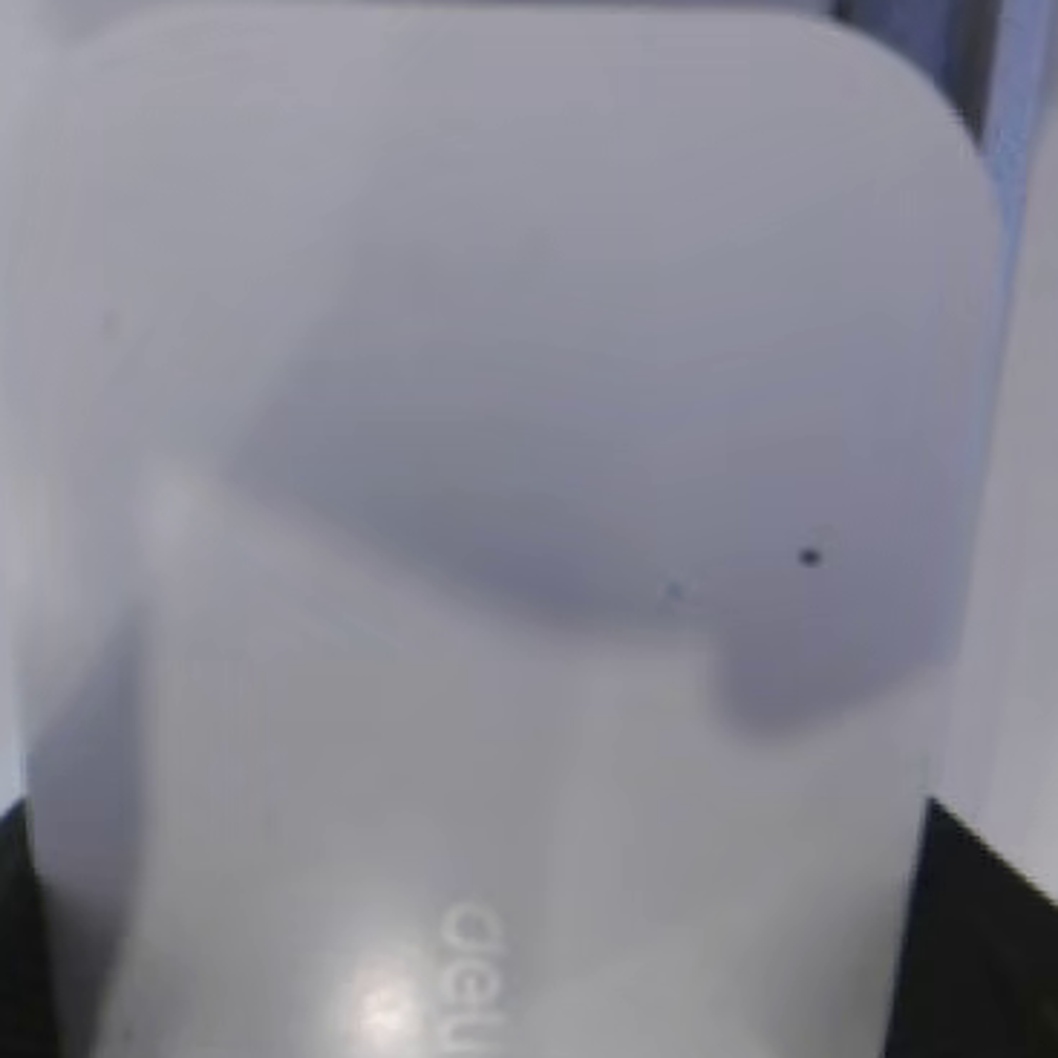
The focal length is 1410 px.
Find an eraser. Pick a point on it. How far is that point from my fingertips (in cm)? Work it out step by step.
Where the fingertips would meet: at (466, 858), depth ~ 12.1 cm
Eraser: at (503, 647), depth ~ 8.9 cm
Ahead = object depth - fingertip depth = 8.9 - 12.1 = -3.2 cm
Right of the fingertips ~ 0.3 cm
Down from the fingertips ~ -2.0 cm
Distance = sqrt(ahead**2 + right**2 + down**2) = sqrt((-3.2)**2 + 0.3**2 + (-2.0)**2) = 3.8 cm
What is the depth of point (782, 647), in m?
0.090
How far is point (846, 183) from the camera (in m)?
0.083
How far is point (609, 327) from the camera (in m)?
0.084
